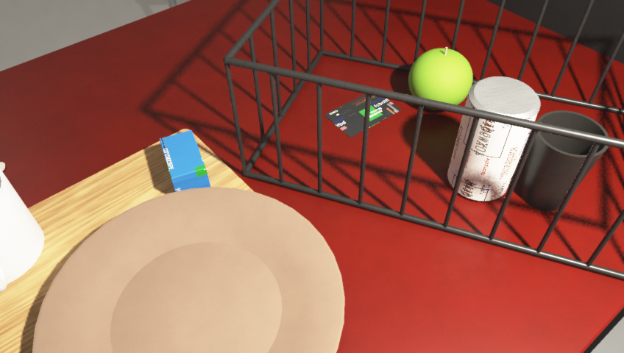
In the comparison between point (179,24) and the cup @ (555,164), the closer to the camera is the cup @ (555,164).
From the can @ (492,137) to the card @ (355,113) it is 8 inches.
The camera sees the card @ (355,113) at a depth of 26 inches.
